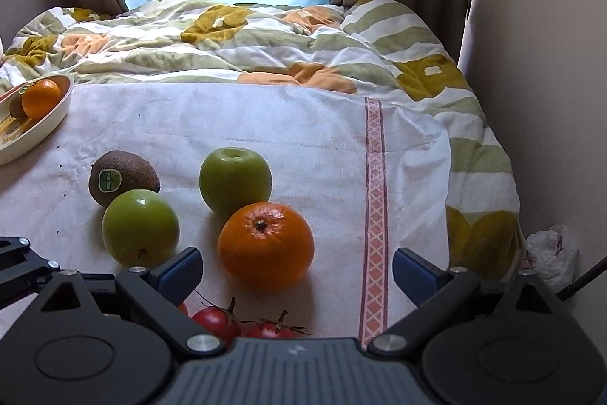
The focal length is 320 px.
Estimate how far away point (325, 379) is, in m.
0.047
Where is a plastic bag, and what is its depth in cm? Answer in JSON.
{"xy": [551, 251], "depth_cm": 48.8}
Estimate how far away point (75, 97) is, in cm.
38.6
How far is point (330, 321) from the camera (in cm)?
18.4
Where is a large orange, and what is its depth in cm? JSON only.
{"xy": [265, 243], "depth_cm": 17.6}
